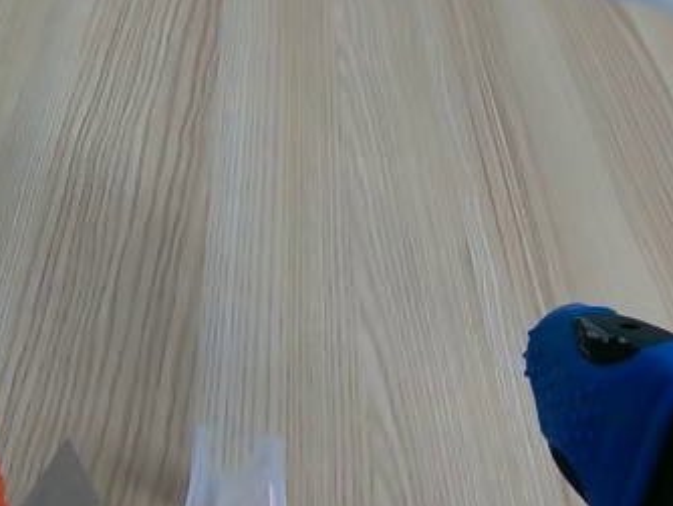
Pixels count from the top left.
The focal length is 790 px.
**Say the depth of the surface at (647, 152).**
53.1 cm

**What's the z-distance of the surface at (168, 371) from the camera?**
33.4 cm

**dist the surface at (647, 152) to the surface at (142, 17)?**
33.6 cm

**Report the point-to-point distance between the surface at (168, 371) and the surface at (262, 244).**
9.1 cm

